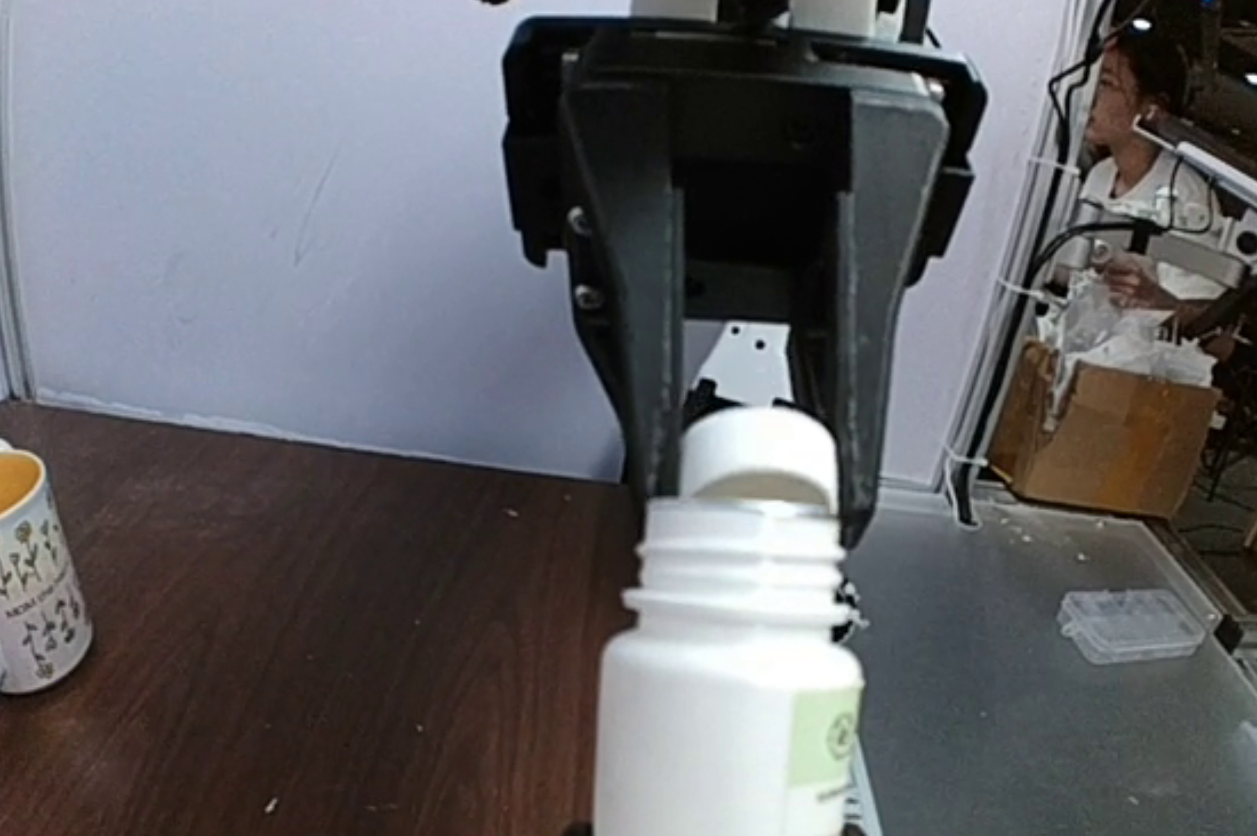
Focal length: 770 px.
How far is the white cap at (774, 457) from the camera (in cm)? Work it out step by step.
Real size ≈ 2.3 cm
Edge pixels: (681, 447), (838, 464)
Size in pixels = √((838 - 681)² + (464 - 447)²) = 158 px
Distance from the camera = focal length · real size / size in pixels = 770 · 2.3 / 158 = 11.2 cm
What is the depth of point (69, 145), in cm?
53.4
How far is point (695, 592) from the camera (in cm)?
7.5
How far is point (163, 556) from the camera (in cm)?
45.1
